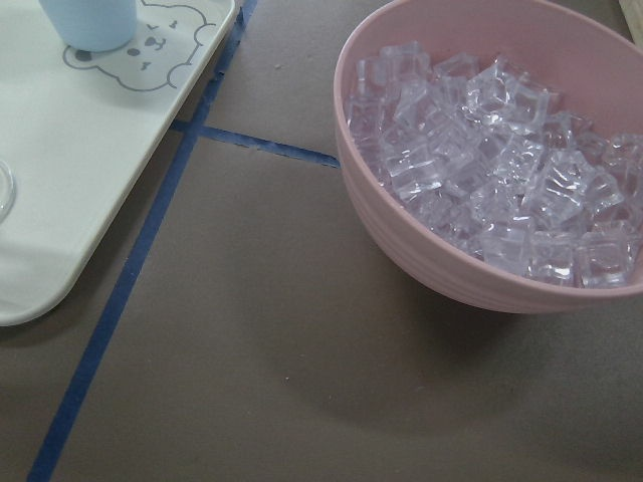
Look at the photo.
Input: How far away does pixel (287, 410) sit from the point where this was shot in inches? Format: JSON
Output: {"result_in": 9}
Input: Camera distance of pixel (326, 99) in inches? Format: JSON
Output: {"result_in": 14}
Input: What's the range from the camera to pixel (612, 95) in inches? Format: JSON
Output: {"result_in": 11}
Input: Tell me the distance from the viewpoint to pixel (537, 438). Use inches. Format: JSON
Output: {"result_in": 10}
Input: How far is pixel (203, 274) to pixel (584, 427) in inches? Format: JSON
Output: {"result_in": 9}
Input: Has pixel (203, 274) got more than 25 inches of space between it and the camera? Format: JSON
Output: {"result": false}
